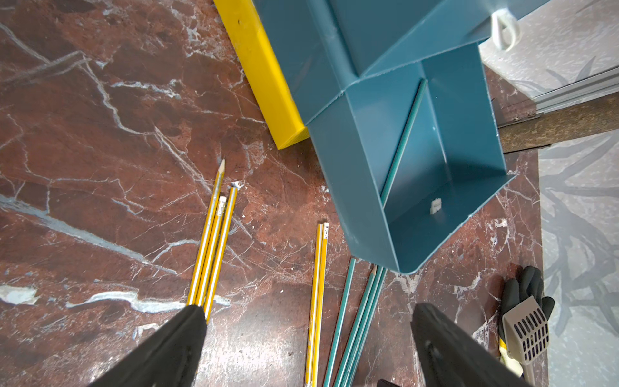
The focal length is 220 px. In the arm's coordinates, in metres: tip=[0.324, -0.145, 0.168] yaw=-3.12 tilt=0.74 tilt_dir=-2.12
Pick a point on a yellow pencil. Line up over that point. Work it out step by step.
Yellow pencil: pixel (233, 190)
Where the gripper would land: (244, 261)
Error right in the picture ~ -0.014 m
Error up in the picture ~ 0.071 m
Picture right, in the arm's axes = (cos(yaw), sin(yaw)) = (cos(-3.12), sin(-3.12)) = (-1.000, -0.022)
Picture up, in the arm's axes = (-sin(yaw), cos(yaw)) = (0.022, -1.000)
Move = error right * picture right + error up * picture up = -0.014 * (-1.000, -0.022) + 0.071 * (0.022, -1.000) = (0.016, -0.071) m
Target = tip + move = (0.324, -0.145) + (0.016, -0.071) = (0.340, -0.216) m
Length of the move = sqrt(0.016**2 + (-0.071)**2) = 0.073 m
Already lined up (within 0.02 m)? 0.073 >= 0.02, so no
